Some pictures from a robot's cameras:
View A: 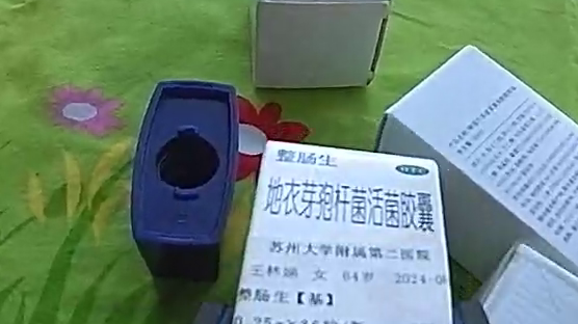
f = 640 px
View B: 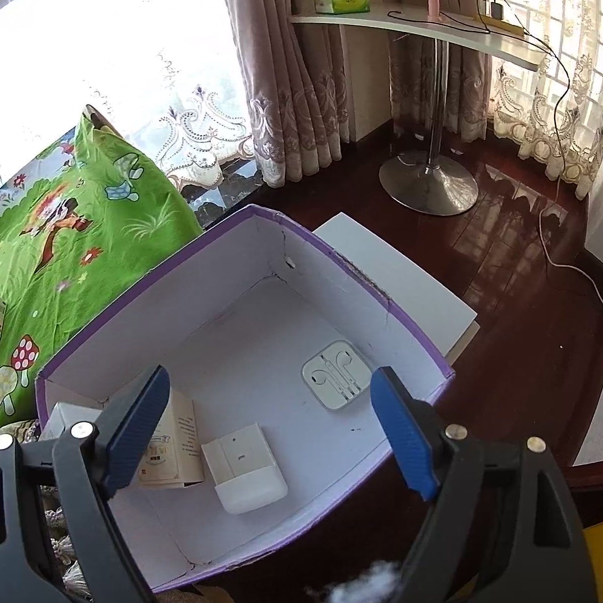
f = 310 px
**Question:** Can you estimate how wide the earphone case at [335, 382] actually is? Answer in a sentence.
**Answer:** The earphone case at [335, 382] is roughly 2.4 inches across.

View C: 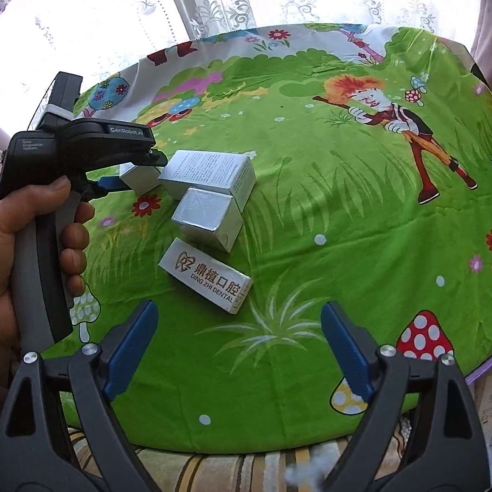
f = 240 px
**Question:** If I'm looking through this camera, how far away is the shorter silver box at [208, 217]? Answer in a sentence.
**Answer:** From the viewpoint of this photo, the shorter silver box at [208, 217] is 6.8 inches away.

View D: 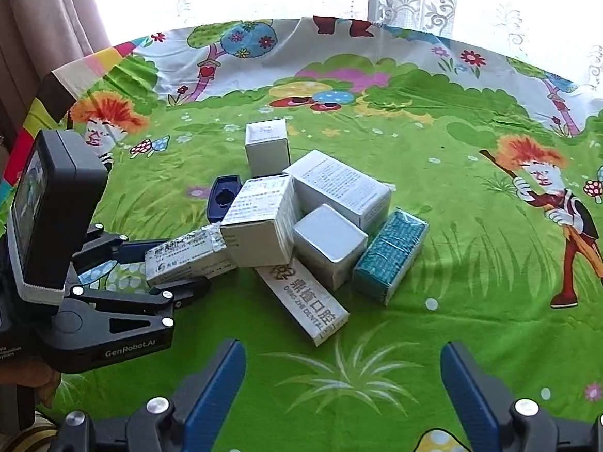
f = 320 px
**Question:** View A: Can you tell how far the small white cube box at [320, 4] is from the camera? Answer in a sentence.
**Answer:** The small white cube box at [320, 4] is at a depth of 7.2 inches.

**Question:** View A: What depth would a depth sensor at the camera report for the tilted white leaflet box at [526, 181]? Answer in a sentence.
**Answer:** Looking through the camera, the tilted white leaflet box at [526, 181] is about 6.4 inches away.

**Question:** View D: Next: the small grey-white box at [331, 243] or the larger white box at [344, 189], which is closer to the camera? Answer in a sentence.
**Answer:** Comparing the small grey-white box at [331, 243] and the larger white box at [344, 189], the smaller distance from the camera belongs to the small grey-white box.

